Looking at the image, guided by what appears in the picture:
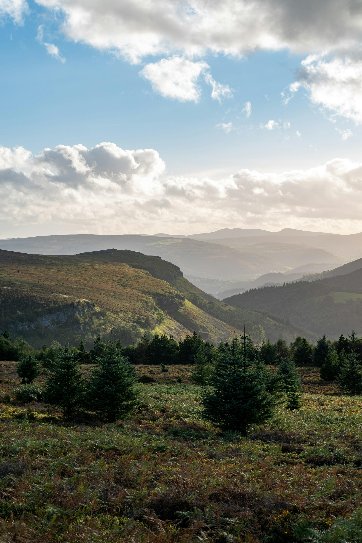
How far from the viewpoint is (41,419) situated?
65.8 feet

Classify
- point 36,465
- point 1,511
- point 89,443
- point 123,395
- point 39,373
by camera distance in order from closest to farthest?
point 1,511, point 36,465, point 89,443, point 123,395, point 39,373

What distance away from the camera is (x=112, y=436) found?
15.3 m

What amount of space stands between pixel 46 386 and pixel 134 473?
1845 centimetres

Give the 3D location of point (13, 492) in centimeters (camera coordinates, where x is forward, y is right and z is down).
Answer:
(879, -502, 662)

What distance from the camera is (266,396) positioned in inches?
691

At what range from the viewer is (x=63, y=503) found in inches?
327

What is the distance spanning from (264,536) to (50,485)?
6.42 metres

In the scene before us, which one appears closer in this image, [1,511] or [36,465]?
[1,511]

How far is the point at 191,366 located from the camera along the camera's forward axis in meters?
74.9

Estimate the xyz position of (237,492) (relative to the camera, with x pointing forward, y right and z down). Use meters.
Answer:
(8.85, 1.69, 6.65)

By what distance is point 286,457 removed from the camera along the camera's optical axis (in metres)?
13.1

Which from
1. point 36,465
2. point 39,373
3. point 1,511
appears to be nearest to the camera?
point 1,511

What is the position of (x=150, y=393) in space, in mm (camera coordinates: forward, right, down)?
(30750, -3205, 12813)

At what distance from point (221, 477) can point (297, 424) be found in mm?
11693

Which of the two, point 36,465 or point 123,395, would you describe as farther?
point 123,395

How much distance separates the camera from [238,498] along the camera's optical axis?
863 centimetres

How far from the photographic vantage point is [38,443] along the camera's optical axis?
13078mm

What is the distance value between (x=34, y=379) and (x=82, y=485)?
109 ft

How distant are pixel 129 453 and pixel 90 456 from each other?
168 centimetres

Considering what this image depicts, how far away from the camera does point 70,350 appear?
924 inches

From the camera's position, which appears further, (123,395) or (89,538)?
(123,395)

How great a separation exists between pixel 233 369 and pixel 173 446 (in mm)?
5857
